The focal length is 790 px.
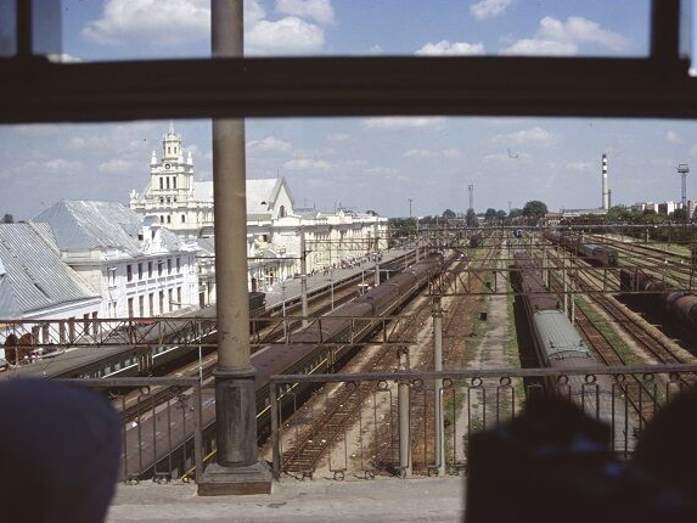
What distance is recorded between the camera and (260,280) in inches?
1364

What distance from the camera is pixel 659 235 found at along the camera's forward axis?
87.2ft

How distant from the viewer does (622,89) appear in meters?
1.47

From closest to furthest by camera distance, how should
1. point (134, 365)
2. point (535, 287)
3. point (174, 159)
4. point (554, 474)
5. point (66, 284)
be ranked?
point (554, 474) < point (174, 159) < point (134, 365) < point (66, 284) < point (535, 287)

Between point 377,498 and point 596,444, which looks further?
point 377,498

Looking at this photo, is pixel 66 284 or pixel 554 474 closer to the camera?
pixel 554 474

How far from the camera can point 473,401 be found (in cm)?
1650

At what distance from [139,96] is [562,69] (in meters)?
0.79

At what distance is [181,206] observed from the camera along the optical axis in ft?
88.1

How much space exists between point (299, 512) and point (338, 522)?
0.28 metres

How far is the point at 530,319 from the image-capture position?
873 inches

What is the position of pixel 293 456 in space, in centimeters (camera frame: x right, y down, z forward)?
(-75, 268, 1079)

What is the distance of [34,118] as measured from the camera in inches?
58.8

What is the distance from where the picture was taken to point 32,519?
48.7 inches

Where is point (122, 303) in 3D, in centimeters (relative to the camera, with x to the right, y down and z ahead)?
(-749, 139, 2604)

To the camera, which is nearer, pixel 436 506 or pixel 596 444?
pixel 596 444

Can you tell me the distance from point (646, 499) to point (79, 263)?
2605cm

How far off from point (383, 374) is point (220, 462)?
124 cm

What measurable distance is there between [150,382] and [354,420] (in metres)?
10.3

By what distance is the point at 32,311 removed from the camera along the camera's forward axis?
2006 centimetres

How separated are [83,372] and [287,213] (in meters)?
12.2

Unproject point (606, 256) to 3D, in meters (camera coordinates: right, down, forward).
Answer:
(8.73, -0.18, 26.66)

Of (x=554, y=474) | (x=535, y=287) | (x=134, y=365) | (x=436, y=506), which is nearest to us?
(x=554, y=474)
